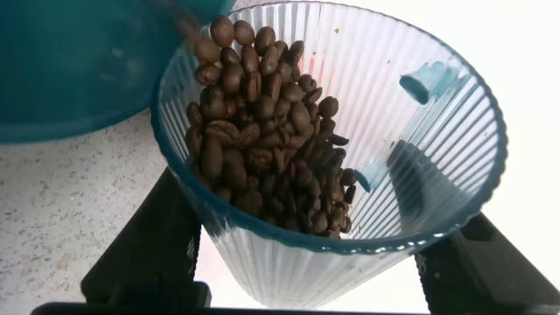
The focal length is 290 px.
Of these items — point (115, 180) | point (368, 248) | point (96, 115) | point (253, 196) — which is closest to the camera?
point (368, 248)

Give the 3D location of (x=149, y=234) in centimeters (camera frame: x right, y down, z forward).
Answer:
(-3.4, 2.0, 7.5)

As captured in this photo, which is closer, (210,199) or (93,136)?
(210,199)

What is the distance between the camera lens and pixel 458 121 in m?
0.099

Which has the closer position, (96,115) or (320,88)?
(96,115)

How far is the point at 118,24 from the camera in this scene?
103 millimetres

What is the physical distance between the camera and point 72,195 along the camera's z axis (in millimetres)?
189

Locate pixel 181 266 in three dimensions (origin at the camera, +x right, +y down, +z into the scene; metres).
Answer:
(-0.028, 0.030, 0.081)

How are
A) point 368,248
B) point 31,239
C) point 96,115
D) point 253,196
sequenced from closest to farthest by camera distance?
point 368,248 < point 96,115 < point 253,196 < point 31,239

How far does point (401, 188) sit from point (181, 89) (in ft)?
0.317

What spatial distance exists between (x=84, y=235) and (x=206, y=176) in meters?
0.181

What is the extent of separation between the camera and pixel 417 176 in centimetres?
11.4

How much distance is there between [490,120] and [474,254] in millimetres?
41

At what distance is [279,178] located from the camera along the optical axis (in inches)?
4.32

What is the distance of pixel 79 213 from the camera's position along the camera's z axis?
8.00 inches

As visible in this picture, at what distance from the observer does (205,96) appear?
0.105 meters

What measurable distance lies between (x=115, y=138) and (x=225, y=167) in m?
0.140

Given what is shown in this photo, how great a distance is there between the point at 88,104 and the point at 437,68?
0.389 ft

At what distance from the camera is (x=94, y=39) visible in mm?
98

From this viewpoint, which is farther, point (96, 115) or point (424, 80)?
point (424, 80)

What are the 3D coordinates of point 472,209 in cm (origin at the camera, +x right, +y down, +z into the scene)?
(4.7, 1.2, 6.9)

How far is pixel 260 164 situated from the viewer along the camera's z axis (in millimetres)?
108

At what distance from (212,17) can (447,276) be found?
0.118m
